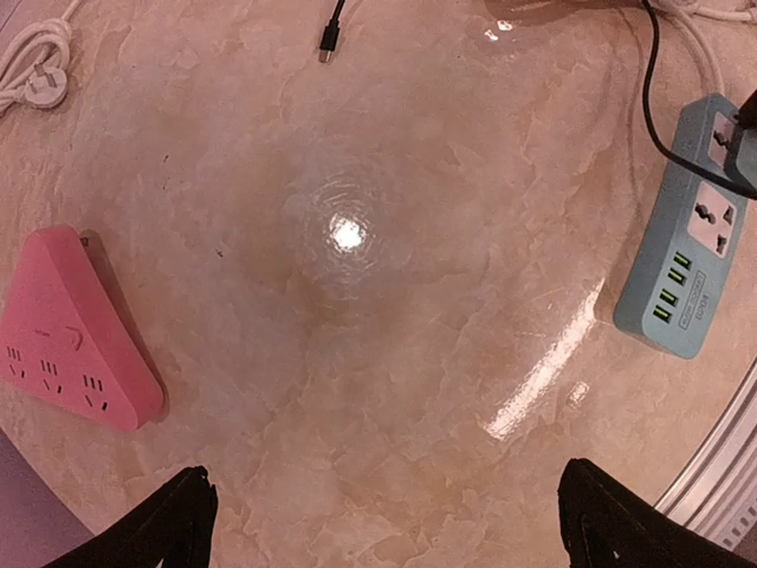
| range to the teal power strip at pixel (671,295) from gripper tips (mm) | 181 |
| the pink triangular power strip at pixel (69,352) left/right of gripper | left |
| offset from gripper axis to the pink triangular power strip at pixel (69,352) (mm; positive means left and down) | [186, 37] |
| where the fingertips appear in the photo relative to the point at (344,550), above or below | above |
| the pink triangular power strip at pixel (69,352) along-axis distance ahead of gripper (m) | 0.100 |
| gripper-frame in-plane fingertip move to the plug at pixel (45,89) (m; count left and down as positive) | [0.242, -0.121] |
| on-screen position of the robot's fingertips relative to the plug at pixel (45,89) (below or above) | below |
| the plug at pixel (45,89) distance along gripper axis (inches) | 7.5 |
